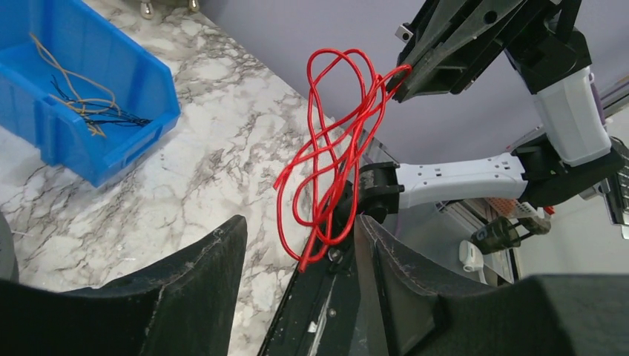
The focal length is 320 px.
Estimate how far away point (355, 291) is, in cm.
55.0
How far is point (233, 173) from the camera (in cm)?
53.8
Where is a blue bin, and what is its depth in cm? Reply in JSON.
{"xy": [95, 51], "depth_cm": 42.9}
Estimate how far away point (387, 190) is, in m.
0.50
